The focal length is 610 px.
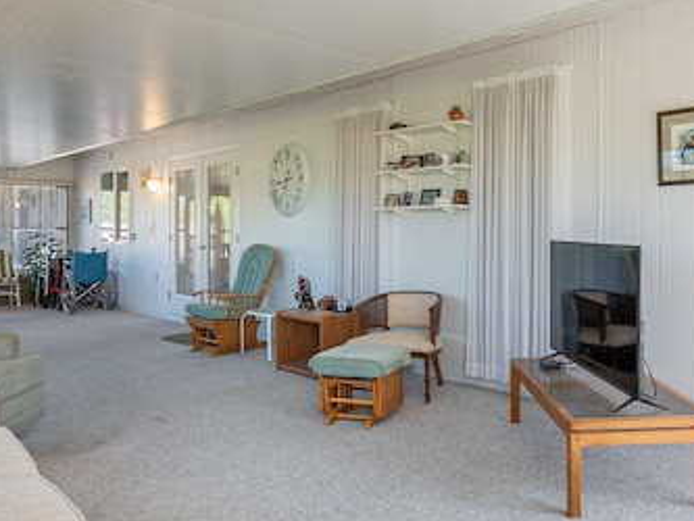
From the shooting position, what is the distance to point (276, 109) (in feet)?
22.4

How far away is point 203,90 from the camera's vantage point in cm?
567

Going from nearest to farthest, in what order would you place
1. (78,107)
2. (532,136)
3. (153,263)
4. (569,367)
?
(569,367)
(532,136)
(78,107)
(153,263)

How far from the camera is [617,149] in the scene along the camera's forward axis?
3.60 metres

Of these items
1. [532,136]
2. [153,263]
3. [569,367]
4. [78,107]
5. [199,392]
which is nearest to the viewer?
[569,367]

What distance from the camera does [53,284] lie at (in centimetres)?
1081

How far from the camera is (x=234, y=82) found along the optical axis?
533cm

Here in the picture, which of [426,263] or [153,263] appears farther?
[153,263]

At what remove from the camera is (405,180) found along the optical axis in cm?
525

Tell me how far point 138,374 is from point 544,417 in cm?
344

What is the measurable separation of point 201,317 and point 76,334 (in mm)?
2228

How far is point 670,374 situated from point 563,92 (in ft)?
6.43

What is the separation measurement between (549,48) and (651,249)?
1613 mm

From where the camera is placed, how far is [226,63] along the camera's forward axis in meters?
4.68

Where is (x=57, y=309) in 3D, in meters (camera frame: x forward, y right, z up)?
(10.47, -4.36, -0.72)

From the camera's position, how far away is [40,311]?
33.8ft

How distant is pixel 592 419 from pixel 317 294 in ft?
13.5

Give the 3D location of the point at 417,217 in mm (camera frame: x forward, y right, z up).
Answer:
(5170, 630, 372)

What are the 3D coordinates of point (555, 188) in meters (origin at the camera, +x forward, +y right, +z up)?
(3.95, 1.43, 0.49)

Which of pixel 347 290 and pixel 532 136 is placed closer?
pixel 532 136

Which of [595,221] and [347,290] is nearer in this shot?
[595,221]

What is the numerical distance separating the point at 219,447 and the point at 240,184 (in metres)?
4.32

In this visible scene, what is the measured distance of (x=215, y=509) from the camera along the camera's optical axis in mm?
2827
